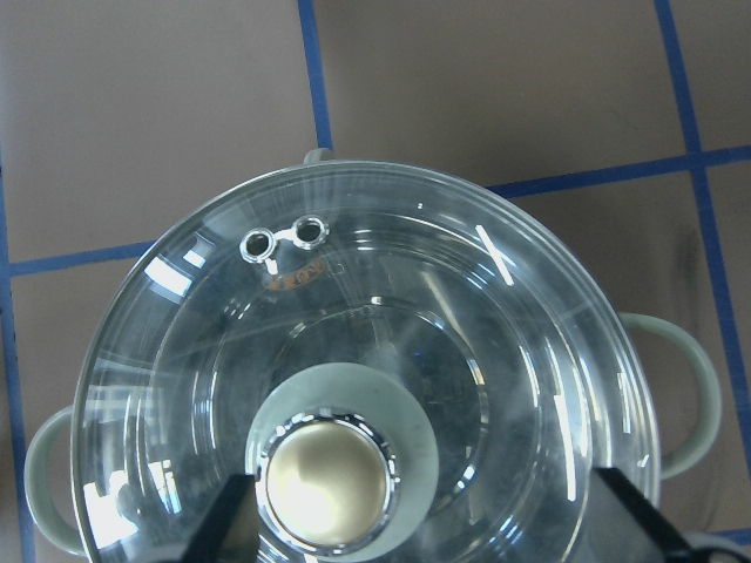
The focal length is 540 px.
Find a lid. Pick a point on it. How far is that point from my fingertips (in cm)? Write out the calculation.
Where the fingertips would meet: at (419, 481), depth ~ 16.0 cm
Lid: at (405, 393), depth ~ 19.6 cm
Ahead = object depth - fingertip depth = 19.6 - 16.0 = 3.6 cm
Right of the fingertips ~ -0.3 cm
Down from the fingertips ~ -1.8 cm
Distance = sqrt(ahead**2 + right**2 + down**2) = sqrt(3.6**2 + (-0.3)**2 + (-1.8)**2) = 4.0 cm
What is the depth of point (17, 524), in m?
0.376
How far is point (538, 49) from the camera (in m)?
0.367
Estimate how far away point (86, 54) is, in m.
0.395
